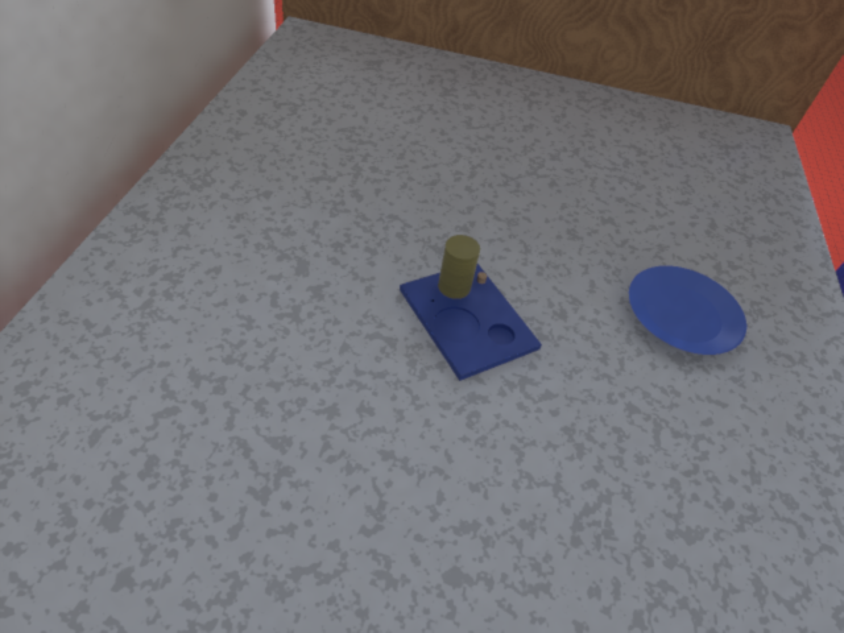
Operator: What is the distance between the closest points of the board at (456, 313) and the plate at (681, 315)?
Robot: Approx. 5in.
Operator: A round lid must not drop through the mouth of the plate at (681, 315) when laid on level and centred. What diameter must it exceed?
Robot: Approx. 6in.
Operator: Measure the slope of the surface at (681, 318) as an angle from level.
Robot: Approx. 0°.
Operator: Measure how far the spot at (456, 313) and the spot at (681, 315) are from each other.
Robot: Approx. 11in.
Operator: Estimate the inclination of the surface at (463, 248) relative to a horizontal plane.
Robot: Approx. 0°.
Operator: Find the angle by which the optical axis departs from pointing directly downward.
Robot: Approx. 41°.
